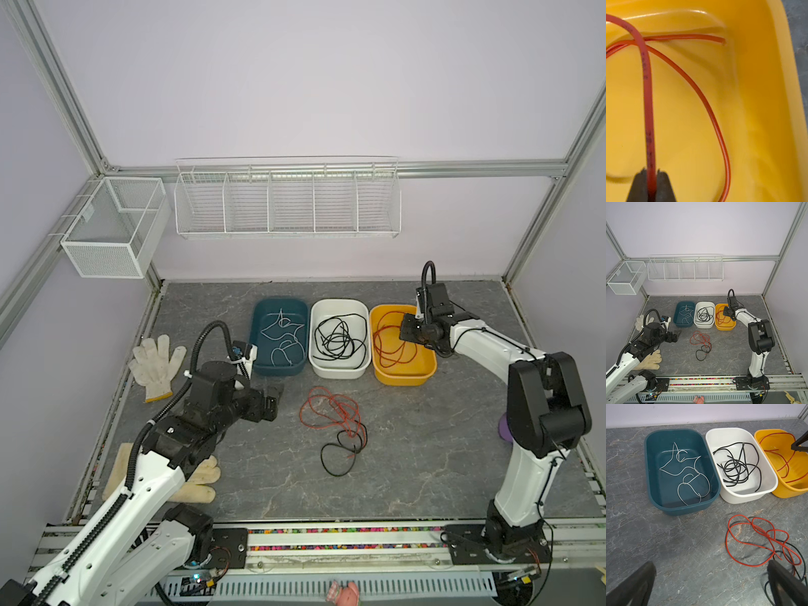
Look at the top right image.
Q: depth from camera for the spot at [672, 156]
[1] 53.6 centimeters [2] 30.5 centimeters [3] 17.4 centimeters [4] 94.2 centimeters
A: 3
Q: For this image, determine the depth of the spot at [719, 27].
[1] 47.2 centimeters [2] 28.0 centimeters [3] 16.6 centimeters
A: 3
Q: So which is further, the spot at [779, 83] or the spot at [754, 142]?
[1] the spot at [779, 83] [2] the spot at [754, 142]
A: 2
